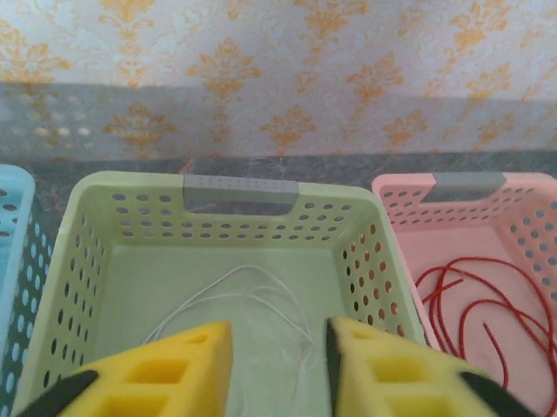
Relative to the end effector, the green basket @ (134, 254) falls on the left.
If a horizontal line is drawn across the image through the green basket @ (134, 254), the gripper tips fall below it.
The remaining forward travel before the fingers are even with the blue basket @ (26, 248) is 8.8 cm.
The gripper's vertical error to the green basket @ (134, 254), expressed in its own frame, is 7.9 cm down.
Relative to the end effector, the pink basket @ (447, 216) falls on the right.
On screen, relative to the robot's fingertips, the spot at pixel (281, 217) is higher.
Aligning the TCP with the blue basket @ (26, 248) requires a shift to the left.
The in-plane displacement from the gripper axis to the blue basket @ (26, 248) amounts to 13.9 cm left and 2.9 cm down.
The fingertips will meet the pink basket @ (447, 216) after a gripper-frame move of 16.9 cm right, 8.4 cm down and 23.8 cm forward.
